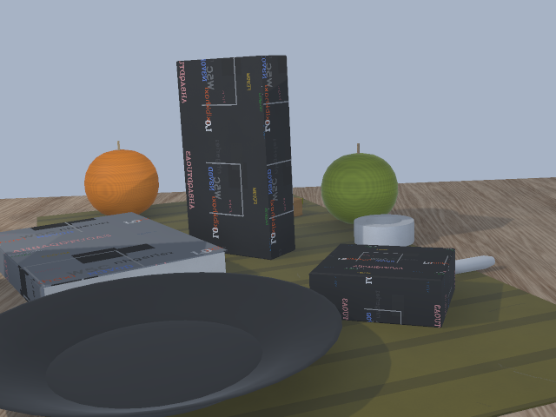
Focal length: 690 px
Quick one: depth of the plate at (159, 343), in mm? 395 millimetres.
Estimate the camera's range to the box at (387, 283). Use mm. The box at (387, 283) sits about 414 millimetres away.
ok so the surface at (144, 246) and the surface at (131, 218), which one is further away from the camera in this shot The surface at (131, 218) is further.
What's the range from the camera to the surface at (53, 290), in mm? 458 millimetres from the camera.
